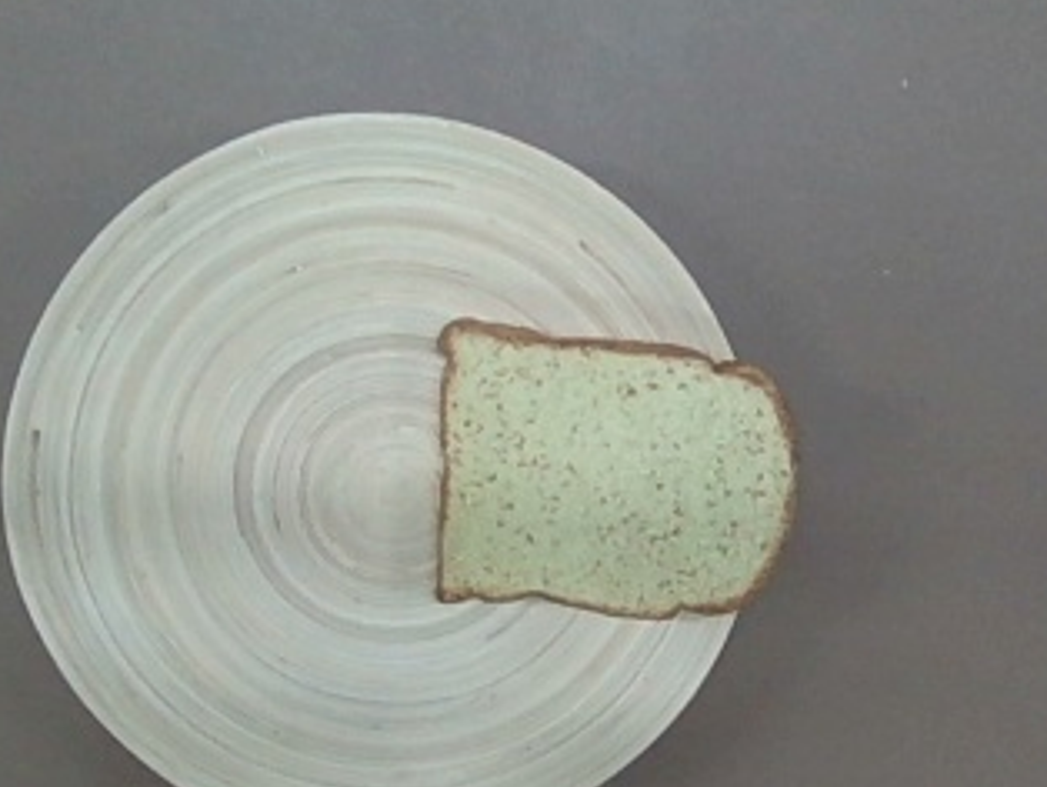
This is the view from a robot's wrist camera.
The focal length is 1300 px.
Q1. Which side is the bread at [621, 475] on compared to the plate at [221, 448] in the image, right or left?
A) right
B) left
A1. A

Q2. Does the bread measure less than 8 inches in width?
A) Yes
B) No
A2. A

